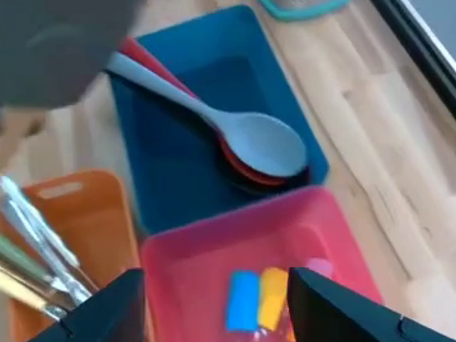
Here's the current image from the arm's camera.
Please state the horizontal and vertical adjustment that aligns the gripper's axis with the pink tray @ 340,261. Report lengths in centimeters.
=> 13.9 centimeters to the right, then 12.4 centimeters down
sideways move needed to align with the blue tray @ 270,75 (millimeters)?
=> 89 millimeters to the right
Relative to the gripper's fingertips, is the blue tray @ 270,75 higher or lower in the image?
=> higher
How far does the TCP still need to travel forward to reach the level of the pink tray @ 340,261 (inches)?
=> 10.4 inches
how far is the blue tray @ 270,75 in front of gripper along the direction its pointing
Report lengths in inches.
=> 16.5 inches
